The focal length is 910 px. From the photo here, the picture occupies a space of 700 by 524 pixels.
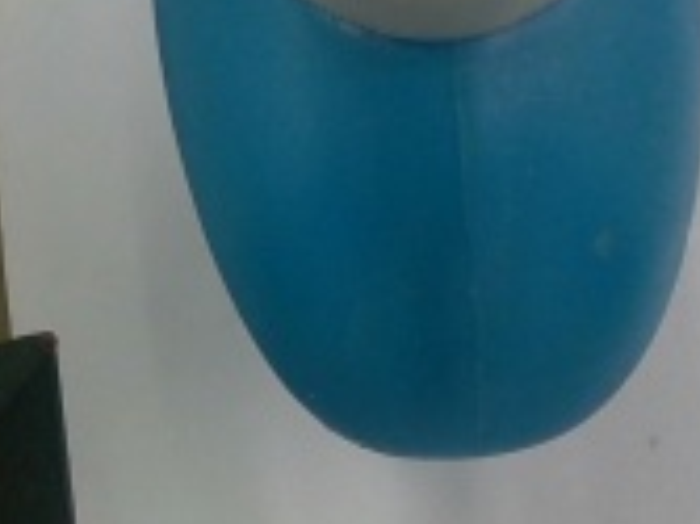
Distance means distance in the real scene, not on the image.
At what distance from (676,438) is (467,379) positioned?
168mm

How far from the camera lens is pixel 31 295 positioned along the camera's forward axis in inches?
9.84

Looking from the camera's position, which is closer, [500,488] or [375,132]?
[375,132]

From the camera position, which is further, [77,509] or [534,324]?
[77,509]

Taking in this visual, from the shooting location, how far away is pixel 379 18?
0.068 meters

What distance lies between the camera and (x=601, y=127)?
0.076m

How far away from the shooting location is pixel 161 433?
0.241m

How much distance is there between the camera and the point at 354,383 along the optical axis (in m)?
0.087

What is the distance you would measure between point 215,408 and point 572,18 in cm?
18.7

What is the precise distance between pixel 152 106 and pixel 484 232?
0.641 ft

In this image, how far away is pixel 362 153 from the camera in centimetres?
7.5

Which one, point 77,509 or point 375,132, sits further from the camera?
point 77,509

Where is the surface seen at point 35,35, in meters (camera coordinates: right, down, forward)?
(-0.088, -0.063, 0.262)

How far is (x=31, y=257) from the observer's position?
0.826 ft

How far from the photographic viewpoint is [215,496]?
0.237 meters

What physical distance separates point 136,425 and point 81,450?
0.016m

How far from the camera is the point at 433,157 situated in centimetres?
7.4

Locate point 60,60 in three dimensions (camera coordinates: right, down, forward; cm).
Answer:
(-8.0, -5.6, 26.0)

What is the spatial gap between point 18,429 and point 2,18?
8.18 inches

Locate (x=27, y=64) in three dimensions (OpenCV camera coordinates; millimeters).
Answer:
(-90, -55, 261)

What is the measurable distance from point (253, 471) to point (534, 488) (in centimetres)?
7.3
